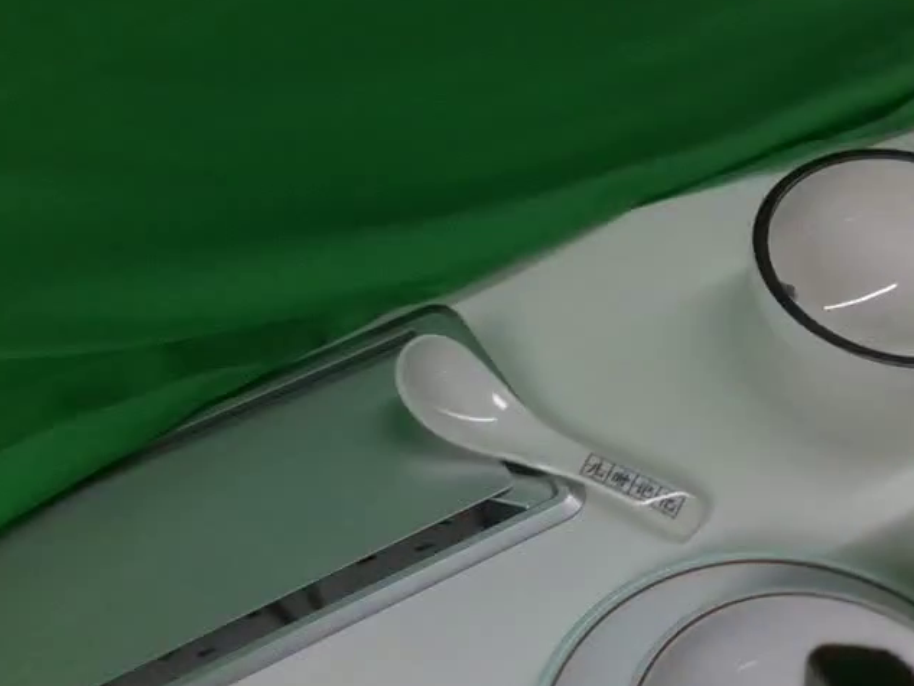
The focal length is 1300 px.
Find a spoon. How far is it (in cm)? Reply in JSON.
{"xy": [459, 399], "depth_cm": 50.1}
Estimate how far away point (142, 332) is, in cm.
47.9
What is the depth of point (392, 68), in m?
0.451
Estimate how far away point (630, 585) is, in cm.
46.4
